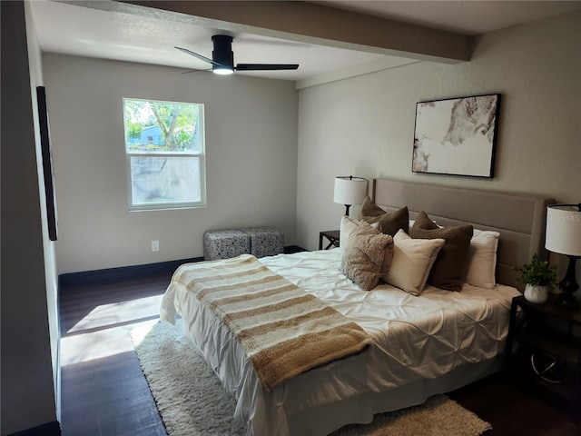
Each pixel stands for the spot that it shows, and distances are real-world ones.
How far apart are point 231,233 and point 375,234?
2480 mm

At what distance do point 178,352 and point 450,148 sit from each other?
2742 mm

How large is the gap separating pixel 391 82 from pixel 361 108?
1.61ft

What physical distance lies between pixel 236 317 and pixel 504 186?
7.28ft

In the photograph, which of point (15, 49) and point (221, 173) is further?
point (221, 173)

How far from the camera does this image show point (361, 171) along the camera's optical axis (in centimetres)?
445

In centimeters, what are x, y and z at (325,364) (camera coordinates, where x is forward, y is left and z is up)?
(198, -17, -73)

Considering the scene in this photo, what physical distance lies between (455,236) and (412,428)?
130cm

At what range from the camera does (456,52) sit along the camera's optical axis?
10.2ft

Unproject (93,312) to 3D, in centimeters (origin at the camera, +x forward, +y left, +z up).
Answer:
(372, 184, -88)

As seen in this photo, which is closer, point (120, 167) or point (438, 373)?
point (438, 373)

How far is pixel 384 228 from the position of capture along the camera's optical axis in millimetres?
3301

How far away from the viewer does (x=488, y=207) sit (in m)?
3.03

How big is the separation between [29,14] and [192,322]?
7.35 ft

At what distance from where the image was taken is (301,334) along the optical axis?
2107mm

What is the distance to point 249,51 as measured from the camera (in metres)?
3.74

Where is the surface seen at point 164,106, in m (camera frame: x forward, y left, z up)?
(4.71, 1.49, 1.32)

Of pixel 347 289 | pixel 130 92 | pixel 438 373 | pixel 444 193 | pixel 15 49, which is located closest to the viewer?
pixel 15 49

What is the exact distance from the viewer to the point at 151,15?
2193 millimetres

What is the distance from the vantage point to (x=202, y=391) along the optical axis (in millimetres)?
2525

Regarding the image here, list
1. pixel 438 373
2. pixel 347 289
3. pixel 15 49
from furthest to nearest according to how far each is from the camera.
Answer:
pixel 347 289, pixel 438 373, pixel 15 49

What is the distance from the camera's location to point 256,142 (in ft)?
17.4

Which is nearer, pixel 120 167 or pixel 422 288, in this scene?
pixel 422 288
